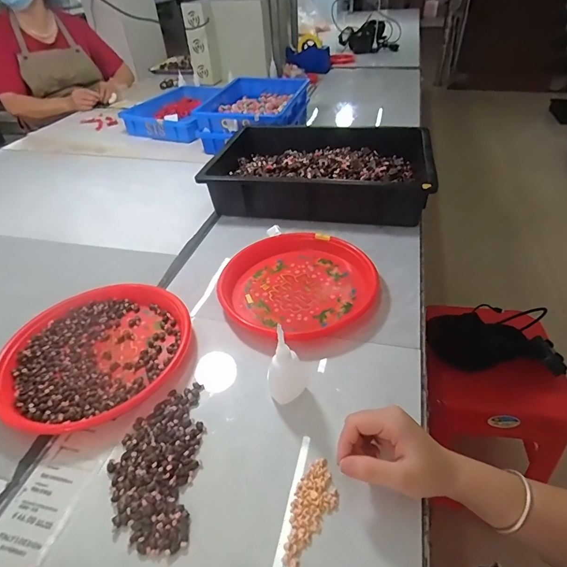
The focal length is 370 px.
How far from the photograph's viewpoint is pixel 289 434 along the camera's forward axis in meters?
0.411

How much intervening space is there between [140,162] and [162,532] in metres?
0.930

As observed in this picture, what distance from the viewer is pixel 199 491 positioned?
37.2cm

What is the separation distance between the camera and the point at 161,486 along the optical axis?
1.210ft

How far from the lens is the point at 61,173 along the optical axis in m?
1.029

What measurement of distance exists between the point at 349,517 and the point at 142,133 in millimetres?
1126

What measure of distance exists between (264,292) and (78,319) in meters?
0.273

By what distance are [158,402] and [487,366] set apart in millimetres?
634

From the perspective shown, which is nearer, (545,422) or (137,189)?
(545,422)

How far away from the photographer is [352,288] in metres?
0.572

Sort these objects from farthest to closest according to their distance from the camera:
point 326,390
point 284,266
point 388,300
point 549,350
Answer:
point 549,350 > point 284,266 > point 388,300 > point 326,390

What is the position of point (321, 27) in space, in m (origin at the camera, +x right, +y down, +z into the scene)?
(0.247, -1.617, 2.377)

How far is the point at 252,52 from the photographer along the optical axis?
4.912 ft

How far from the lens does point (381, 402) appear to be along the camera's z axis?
0.438 meters

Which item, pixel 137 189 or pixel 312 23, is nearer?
pixel 137 189

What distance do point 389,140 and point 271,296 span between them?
51.8 cm

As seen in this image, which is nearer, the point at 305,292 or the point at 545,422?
the point at 305,292

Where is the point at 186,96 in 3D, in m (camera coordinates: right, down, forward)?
(-0.339, -0.658, 1.342)

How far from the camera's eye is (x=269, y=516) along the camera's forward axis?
1.154 feet

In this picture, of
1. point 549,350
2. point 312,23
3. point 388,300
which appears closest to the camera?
point 388,300

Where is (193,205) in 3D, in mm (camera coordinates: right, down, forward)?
(-196, -169, 829)

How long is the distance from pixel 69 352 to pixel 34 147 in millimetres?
870

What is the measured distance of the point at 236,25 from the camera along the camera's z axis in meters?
1.439
